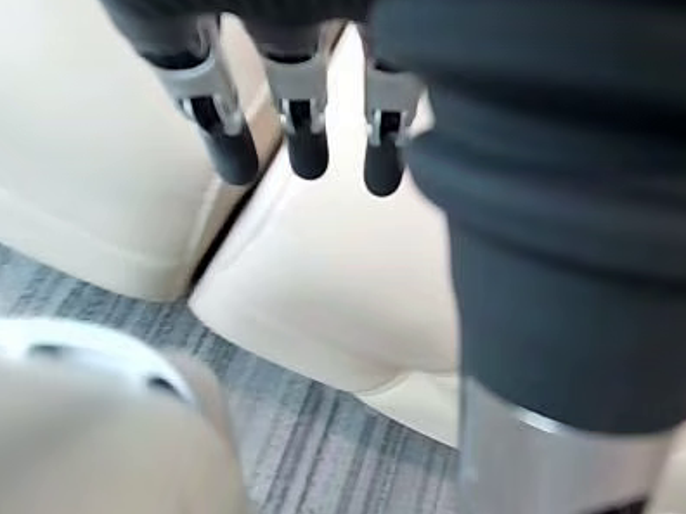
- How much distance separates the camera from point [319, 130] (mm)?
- Roughly 171 millimetres from the viewpoint.
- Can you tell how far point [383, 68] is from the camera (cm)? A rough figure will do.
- About 13 centimetres.
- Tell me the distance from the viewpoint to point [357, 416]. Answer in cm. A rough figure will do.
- It's 69 centimetres away.
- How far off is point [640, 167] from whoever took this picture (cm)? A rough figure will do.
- It's about 5 centimetres away.
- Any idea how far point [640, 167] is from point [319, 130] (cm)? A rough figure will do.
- That's roughly 13 centimetres.
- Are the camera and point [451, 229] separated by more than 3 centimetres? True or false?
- True
